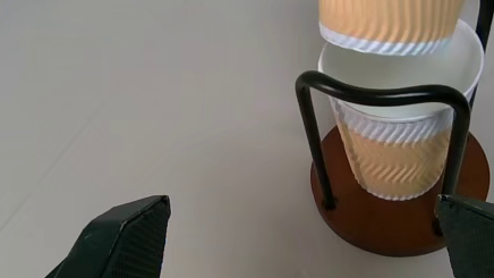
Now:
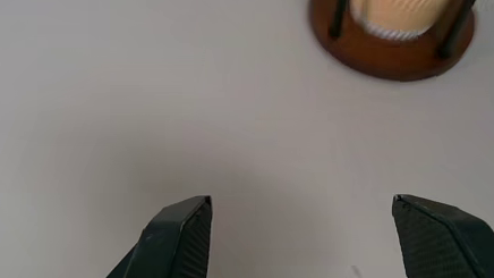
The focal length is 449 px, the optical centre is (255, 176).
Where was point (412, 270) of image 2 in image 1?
on the gripper
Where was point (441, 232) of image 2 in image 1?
on the gripper
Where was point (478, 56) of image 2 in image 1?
hidden
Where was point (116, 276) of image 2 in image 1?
on the gripper
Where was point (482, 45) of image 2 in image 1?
out of view
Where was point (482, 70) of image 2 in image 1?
hidden
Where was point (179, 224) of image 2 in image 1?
on the gripper
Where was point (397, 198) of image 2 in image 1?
on the gripper
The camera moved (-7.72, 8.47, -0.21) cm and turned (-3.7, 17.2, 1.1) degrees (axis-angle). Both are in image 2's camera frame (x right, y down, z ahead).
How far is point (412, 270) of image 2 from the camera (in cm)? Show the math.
In image 1: it moves with the camera, so can't triangulate
Depth by eye ≈ 9.4 cm
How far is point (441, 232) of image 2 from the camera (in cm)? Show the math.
In image 1: it moves with the camera, so can't triangulate
Depth by eye ≈ 7.7 cm
